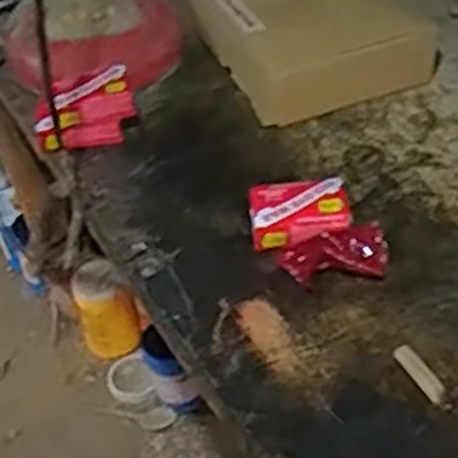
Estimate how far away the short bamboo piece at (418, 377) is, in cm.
67.1
